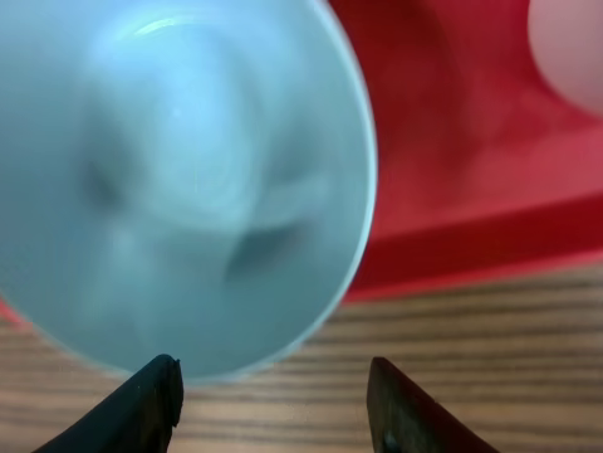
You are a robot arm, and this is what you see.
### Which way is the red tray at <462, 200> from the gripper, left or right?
The red tray at <462, 200>? right.

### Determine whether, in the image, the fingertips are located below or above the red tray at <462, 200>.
The fingertips appear below the red tray at <462, 200> in the image.

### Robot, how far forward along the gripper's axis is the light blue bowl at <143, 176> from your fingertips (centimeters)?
7.2 centimeters ahead.

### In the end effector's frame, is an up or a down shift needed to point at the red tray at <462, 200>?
You'd move up.

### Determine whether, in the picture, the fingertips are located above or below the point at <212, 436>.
In the picture, the fingertips are above the point at <212, 436>.

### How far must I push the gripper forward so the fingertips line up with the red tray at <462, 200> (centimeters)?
About 4.9 centimeters, forward only.

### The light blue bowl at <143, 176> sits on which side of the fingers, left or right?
Easy: left.

